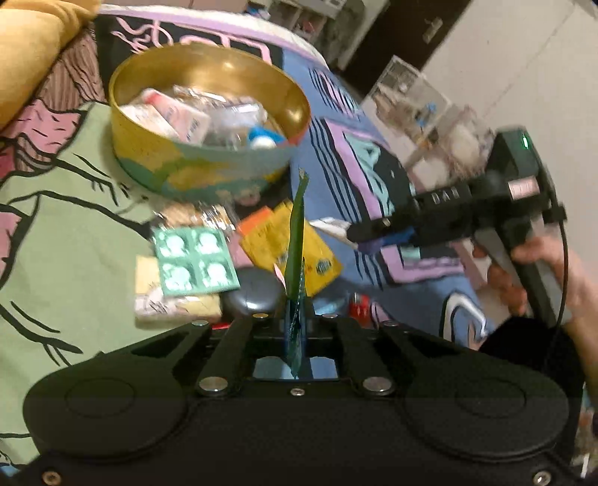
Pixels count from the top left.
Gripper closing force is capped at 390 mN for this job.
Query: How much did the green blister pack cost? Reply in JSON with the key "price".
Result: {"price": "cannot tell from the photo"}
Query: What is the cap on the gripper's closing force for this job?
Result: 390 mN
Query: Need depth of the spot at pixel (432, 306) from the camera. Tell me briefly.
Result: Close to 340 millimeters.
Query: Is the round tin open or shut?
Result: The round tin is open.
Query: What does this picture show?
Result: A hand holds a black device beside a bed with a patterned cover, where a round tin of small items sits near some packets, seen from behind a black gripper.
